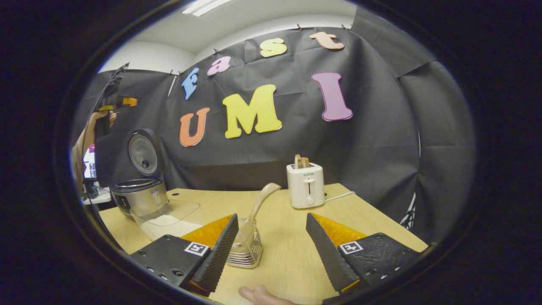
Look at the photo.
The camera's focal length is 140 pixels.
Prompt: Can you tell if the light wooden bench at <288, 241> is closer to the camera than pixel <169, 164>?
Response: yep

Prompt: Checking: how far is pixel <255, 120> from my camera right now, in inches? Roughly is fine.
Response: approx. 30 inches

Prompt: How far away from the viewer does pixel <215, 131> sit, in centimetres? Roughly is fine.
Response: approx. 87 centimetres

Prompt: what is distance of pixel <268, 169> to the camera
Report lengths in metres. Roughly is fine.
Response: approx. 0.75 metres

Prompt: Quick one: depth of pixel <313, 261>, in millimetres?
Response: approx. 199 millimetres

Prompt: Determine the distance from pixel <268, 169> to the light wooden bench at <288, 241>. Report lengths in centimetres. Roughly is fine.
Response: approx. 50 centimetres

